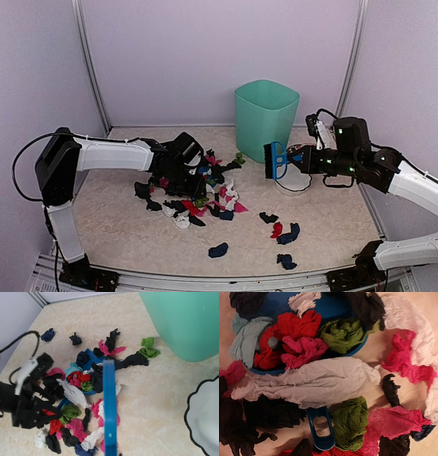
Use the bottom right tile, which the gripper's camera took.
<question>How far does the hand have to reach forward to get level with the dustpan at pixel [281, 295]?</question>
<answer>around 2.9 in</answer>
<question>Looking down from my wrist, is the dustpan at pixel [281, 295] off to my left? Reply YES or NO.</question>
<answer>YES</answer>
